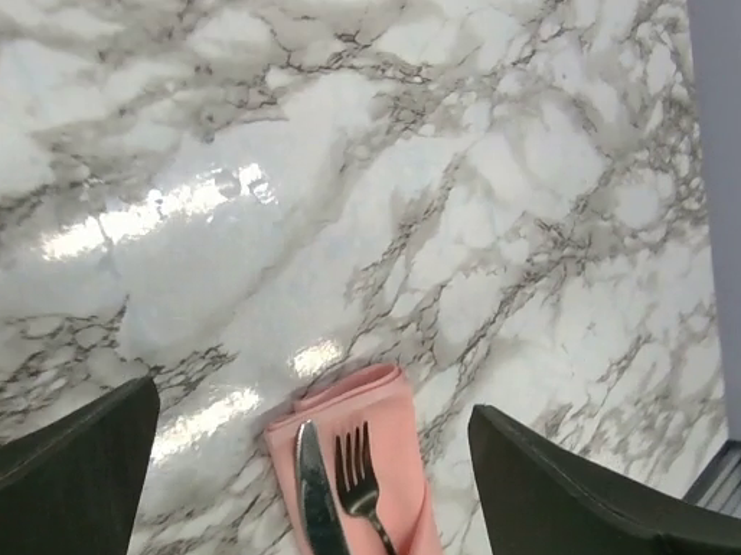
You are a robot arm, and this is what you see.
Q: how far from the silver knife are the gripper tips right now
Report lengths in millimeters. Return JSON.
A: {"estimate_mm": 164}
Q: How far away is the fork from the hand's fingertips, in millimeters? Return JSON.
A: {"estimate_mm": 170}
